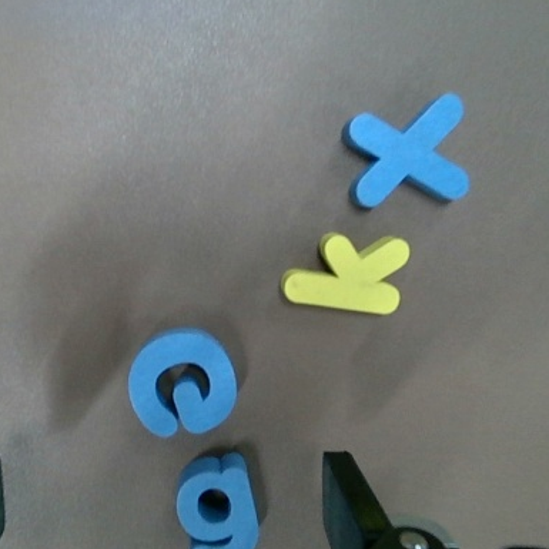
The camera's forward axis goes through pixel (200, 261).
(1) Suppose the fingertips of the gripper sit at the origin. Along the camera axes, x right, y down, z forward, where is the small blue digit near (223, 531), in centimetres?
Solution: (1.8, 2.3, 0.6)
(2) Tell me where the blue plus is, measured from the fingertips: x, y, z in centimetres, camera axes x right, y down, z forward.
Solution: (6.7, -9.0, -1.2)
